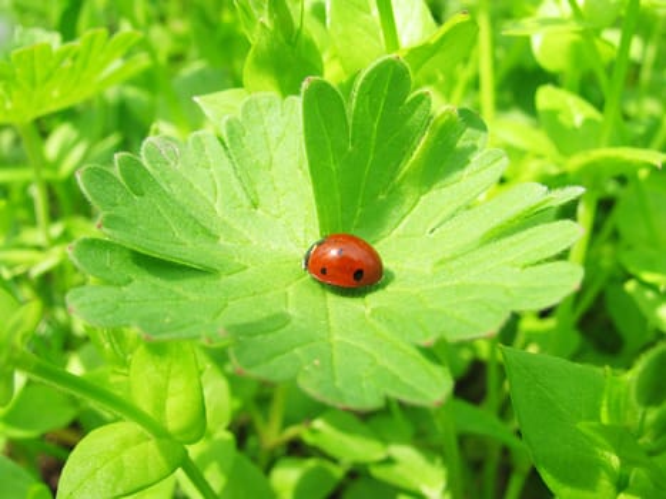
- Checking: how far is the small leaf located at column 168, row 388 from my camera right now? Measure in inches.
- Roughly 4.5 inches.
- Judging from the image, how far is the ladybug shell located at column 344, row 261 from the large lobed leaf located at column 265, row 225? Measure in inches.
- approx 0.4 inches
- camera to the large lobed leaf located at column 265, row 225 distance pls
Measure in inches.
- I'd say 4.5 inches.
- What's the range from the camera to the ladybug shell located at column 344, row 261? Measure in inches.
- Roughly 4.2 inches from the viewpoint.
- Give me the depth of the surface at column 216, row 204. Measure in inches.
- I'd estimate 4.5 inches.
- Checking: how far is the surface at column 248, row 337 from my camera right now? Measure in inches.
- 4.0 inches or so.
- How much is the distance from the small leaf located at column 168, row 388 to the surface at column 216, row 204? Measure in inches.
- It comes to 0.7 inches.
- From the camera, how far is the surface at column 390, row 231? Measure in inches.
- Estimated at 4.6 inches.
